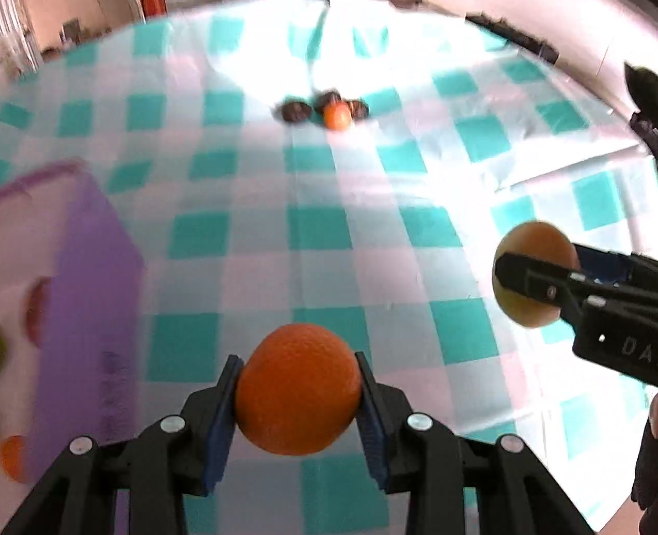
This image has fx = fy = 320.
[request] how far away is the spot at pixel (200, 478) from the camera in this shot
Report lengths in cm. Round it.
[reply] 6 cm
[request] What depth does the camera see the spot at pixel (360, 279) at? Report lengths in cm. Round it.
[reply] 26 cm
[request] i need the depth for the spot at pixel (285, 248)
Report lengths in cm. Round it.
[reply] 28 cm
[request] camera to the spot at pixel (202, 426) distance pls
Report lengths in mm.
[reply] 74 mm
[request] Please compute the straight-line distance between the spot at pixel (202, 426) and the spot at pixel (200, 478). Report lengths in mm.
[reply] 18 mm
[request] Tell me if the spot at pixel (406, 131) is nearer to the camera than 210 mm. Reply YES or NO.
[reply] NO
